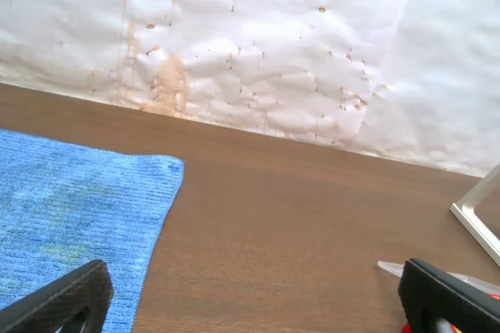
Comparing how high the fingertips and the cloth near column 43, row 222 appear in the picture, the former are lower.
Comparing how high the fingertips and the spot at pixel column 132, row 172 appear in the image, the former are lower.
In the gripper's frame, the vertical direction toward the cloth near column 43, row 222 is down.
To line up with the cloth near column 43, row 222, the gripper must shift left.
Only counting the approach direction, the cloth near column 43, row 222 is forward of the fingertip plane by 163 mm.
